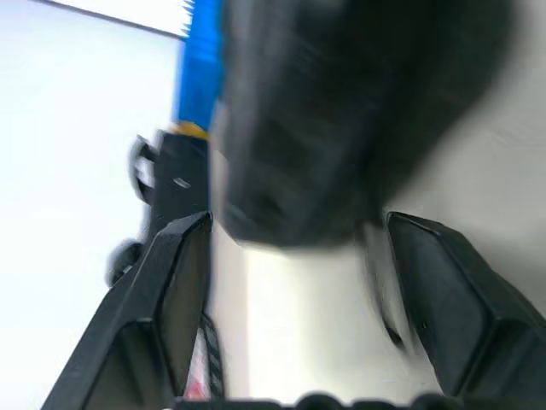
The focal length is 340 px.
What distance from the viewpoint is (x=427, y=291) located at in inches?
3.09

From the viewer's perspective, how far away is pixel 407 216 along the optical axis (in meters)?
0.091

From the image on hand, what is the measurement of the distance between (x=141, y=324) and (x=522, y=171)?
9.1 cm

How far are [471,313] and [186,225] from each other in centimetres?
6.4

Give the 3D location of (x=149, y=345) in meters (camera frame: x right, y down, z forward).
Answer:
(-0.022, 0.026, 0.062)

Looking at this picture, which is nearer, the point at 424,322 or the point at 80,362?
the point at 80,362

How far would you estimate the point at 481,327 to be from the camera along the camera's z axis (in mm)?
61

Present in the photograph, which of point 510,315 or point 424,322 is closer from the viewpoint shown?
point 510,315

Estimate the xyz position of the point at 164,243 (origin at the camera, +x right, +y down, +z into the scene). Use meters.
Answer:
(-0.024, 0.008, 0.074)

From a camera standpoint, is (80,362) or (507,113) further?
(507,113)

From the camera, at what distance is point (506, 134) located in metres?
0.085

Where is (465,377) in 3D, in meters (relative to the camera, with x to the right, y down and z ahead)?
(0.039, 0.034, 0.066)

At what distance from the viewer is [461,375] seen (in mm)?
67

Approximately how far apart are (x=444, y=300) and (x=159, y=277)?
59 mm

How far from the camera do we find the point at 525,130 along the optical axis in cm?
8.2

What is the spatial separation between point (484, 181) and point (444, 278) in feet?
0.112

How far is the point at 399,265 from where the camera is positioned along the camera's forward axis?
3.68 inches

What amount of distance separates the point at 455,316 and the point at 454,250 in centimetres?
1.4

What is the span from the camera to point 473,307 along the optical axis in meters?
0.063

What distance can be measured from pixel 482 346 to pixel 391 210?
0.050 m

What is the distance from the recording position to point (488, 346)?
6.1cm
